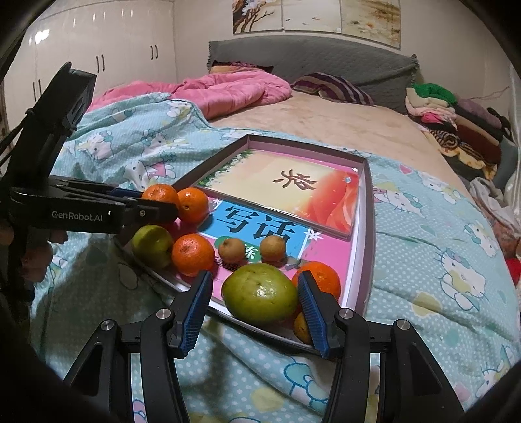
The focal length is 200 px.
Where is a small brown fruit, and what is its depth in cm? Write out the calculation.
Pixel: (232, 250)
Endpoints: (218, 251), (245, 251)
Size in pixels = 245 - 218 = 27 px
True size ~ 2.4 cm
Depth = focal length * true size / size in pixels = 200 * 2.4 / 27 = 17.8 cm
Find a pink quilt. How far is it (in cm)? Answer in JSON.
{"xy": [219, 94], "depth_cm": 59.1}
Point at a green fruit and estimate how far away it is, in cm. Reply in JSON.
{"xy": [257, 293], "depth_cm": 11.2}
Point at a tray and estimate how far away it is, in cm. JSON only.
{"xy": [346, 247], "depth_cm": 19.0}
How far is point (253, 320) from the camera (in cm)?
11.0
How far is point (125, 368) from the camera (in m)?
0.052
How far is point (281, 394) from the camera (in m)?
0.093
